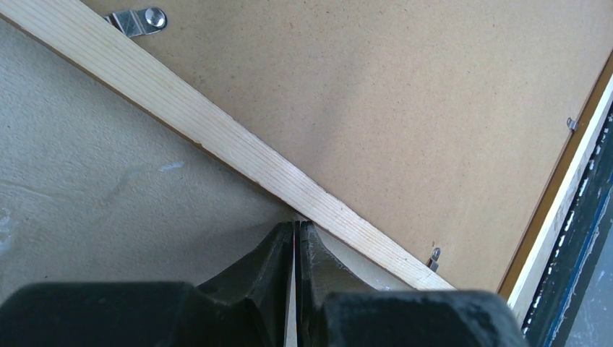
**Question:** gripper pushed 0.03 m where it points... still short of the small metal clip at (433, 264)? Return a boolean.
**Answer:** false

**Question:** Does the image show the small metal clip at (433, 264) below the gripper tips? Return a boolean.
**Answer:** true

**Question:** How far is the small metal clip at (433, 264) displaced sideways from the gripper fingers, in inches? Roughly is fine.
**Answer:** right 3

